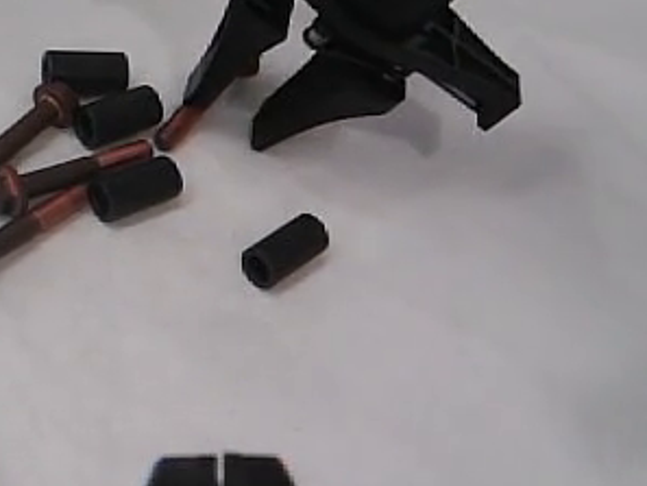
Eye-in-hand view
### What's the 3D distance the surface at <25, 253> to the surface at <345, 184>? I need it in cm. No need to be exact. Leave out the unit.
14

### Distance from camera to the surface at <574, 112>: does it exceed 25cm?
yes

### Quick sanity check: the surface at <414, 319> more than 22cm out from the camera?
yes

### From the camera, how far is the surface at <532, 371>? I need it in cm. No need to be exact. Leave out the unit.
42

